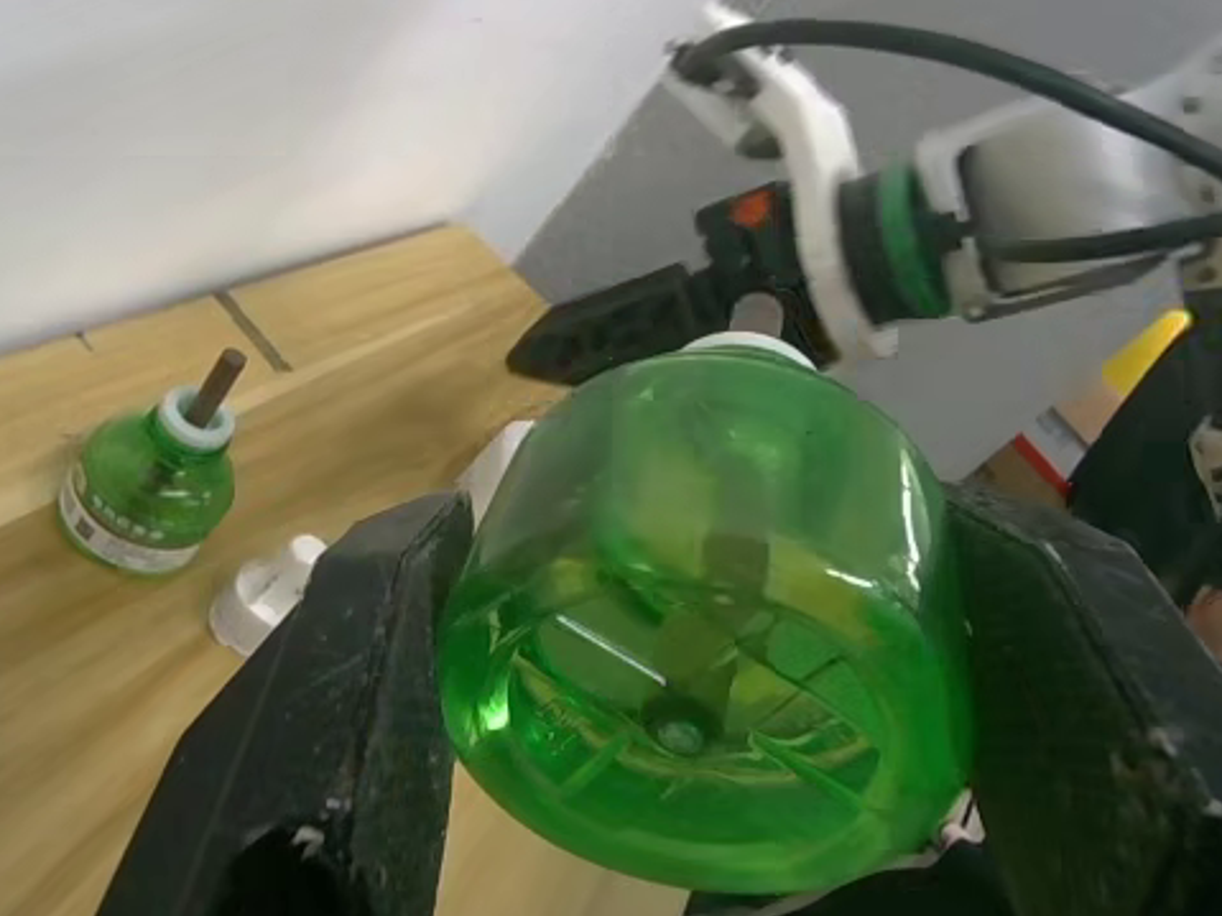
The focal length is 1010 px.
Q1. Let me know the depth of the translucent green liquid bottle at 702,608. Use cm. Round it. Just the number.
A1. 8

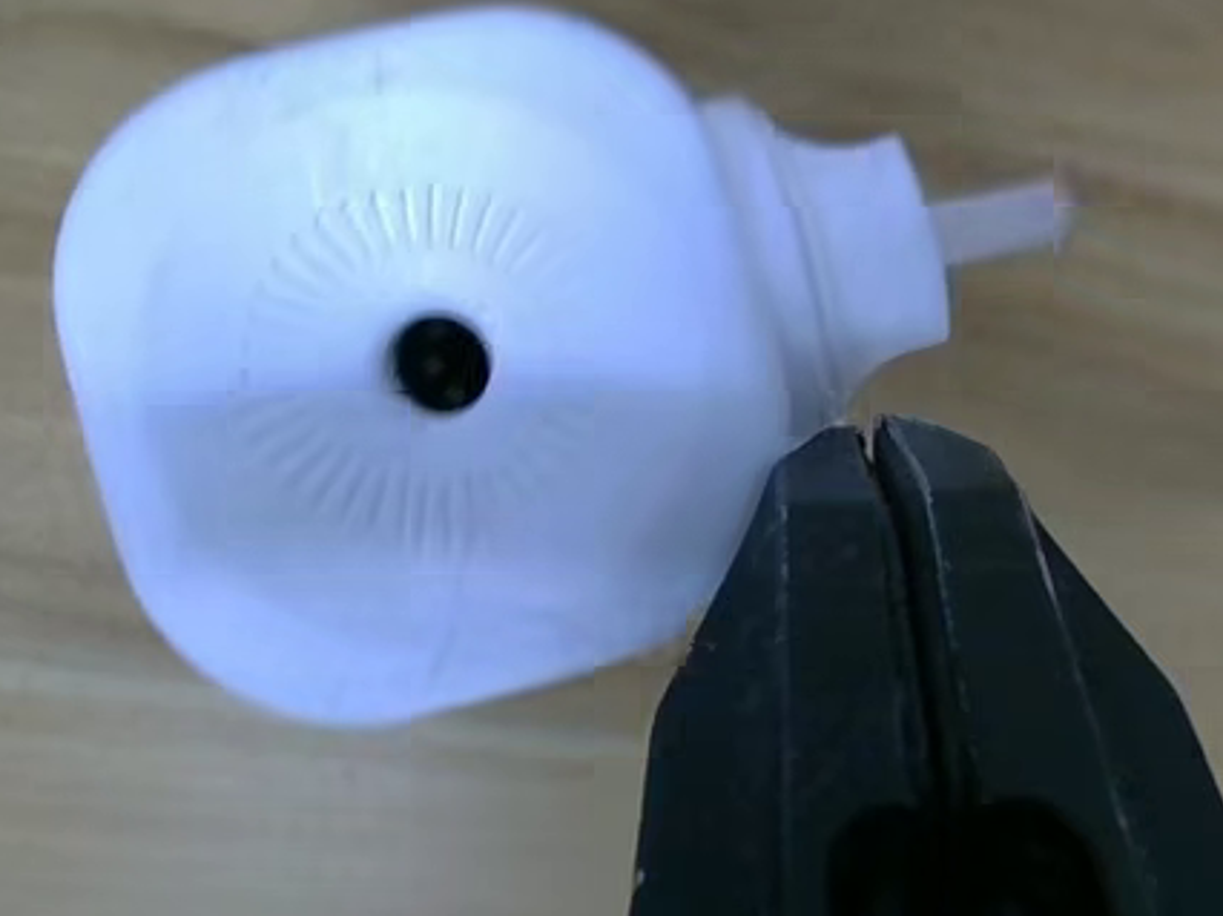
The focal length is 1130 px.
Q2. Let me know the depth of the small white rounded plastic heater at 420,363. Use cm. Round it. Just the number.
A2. 10

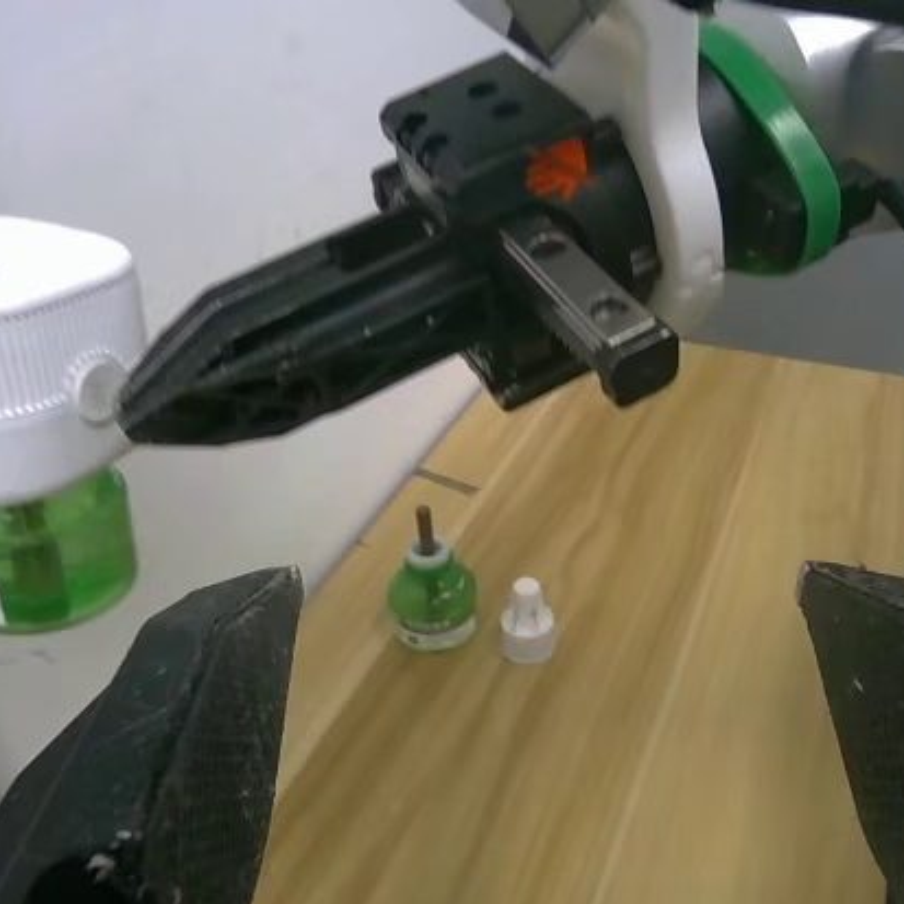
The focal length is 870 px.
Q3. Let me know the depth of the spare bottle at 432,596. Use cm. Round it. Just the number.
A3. 43

